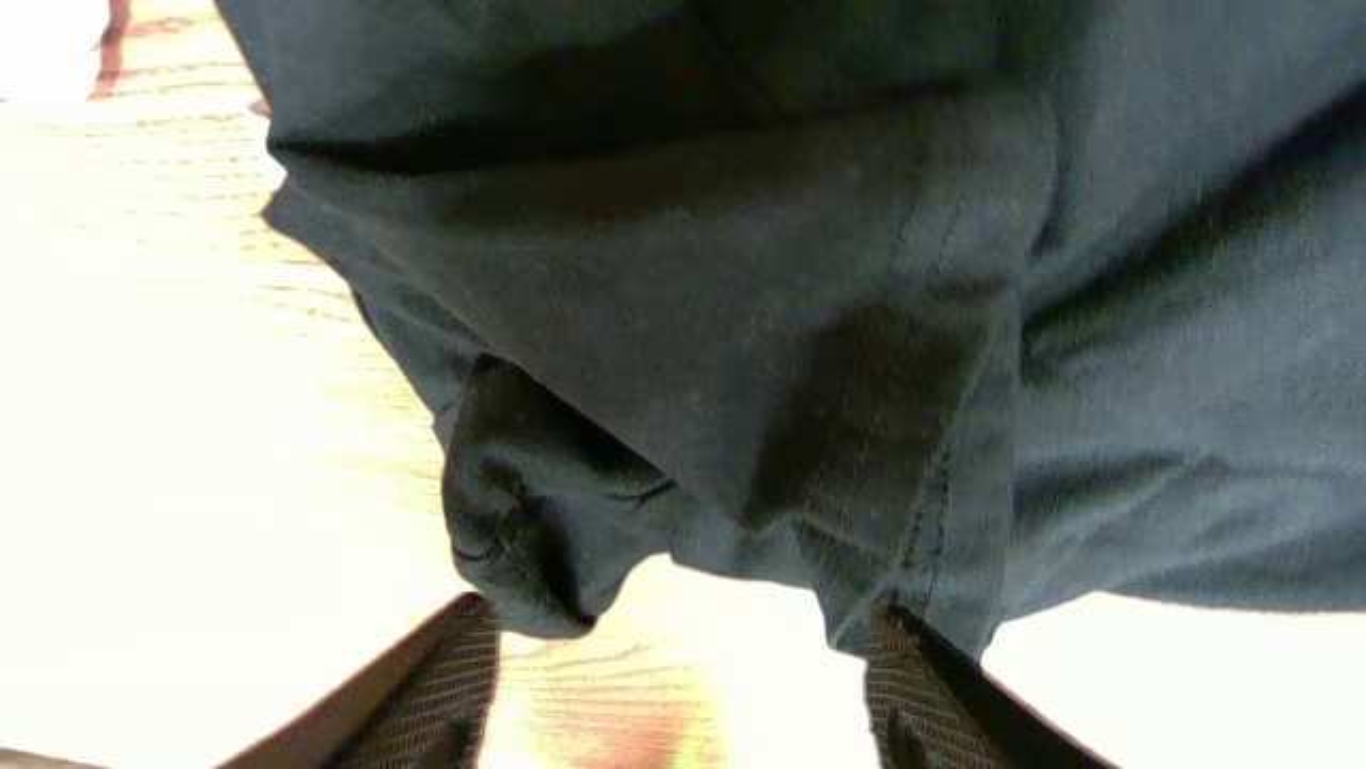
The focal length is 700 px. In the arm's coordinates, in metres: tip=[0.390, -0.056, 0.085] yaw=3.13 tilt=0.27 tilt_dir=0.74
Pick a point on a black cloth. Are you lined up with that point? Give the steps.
Black cloth: at (856, 285)
Spot straight below the gripper: (743, 365)
Error right in the picture ≈ 0.021 m
Error up in the picture ≈ 0.019 m
Picture right, in the arm's axes = (cos(yaw), sin(yaw)) = (cos(3.13), sin(3.13)) = (-1.000, 0.012)
Picture up, in the arm's axes = (-sin(yaw), cos(yaw)) = (-0.012, -1.000)
Move = error right × picture right + error up × picture up = 0.021 × (-1.000, 0.012) + 0.019 × (-0.012, -1.000) = (-0.021, -0.019) m
Target = tip + move = (0.390, -0.056) + (-0.021, -0.019) = (0.369, -0.075) m
Length of the move = √((-0.021)² + (-0.019)²) = 0.028 m
Lined up (within 0.02 m)? 0.028 ≥ 0.02, so no
